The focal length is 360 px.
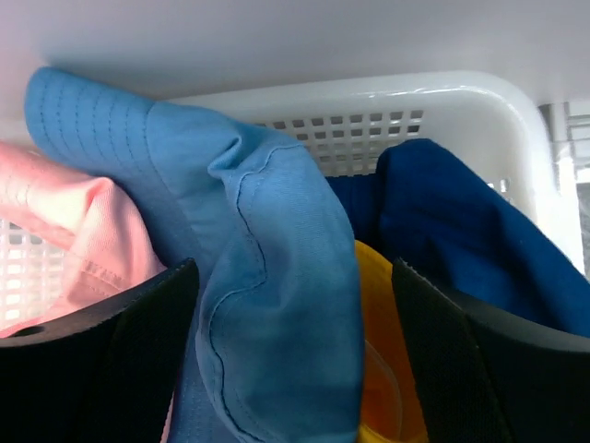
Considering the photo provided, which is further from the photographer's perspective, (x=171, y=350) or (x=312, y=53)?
(x=312, y=53)

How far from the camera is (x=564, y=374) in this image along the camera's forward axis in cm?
5.3

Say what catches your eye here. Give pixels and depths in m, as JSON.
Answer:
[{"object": "pink hat", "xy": [64, 230], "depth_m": 0.181}, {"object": "light blue hat", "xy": [258, 203], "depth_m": 0.133}, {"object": "navy hat", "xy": [461, 221], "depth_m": 0.157}]

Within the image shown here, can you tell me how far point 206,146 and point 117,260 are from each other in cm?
7.4

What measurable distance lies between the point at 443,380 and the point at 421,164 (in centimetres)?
10.3

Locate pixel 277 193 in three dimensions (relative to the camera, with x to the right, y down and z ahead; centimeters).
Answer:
(-0.8, -1.1, 13.3)

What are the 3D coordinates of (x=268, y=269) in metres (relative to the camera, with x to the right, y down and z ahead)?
(-0.011, 0.017, 0.135)

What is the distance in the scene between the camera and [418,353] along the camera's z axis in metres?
0.120

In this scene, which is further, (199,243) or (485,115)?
(199,243)

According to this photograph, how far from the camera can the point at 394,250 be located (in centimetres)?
18.1

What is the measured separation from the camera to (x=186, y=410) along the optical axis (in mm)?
195

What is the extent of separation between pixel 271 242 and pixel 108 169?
9.1 cm

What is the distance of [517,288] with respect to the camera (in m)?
0.143

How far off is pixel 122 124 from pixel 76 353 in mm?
110

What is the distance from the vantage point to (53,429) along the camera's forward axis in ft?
0.220

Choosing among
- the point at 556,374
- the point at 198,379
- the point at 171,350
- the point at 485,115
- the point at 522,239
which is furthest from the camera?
the point at 198,379

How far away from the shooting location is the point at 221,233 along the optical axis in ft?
0.622

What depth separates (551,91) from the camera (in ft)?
0.674
